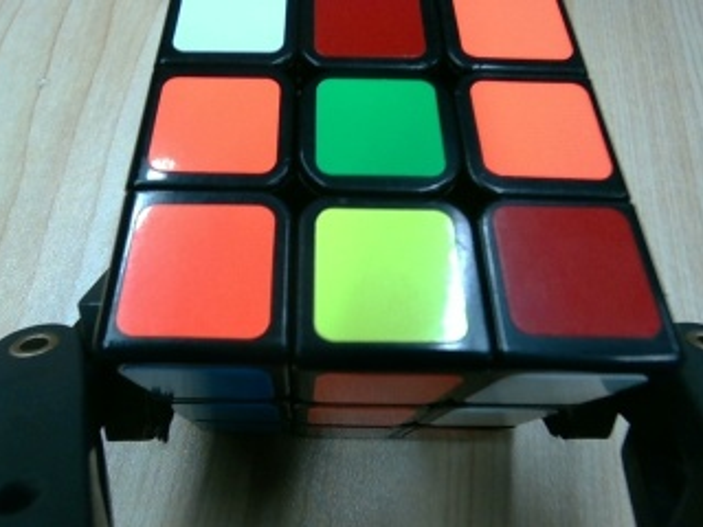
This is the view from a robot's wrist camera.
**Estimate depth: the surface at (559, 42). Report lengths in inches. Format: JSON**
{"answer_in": 3.0}

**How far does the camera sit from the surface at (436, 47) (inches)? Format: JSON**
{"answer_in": 2.9}

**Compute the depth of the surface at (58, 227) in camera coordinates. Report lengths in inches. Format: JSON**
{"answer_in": 4.3}

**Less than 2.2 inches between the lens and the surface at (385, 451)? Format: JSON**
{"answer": false}

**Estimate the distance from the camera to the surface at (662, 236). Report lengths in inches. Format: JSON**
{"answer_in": 4.8}

